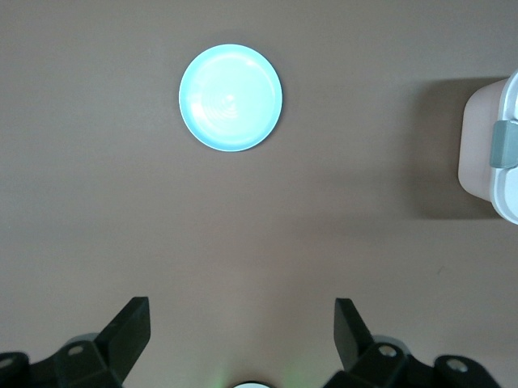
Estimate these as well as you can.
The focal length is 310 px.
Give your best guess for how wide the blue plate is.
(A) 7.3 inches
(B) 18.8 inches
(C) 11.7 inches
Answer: (A) 7.3 inches
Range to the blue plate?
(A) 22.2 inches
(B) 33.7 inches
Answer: (A) 22.2 inches
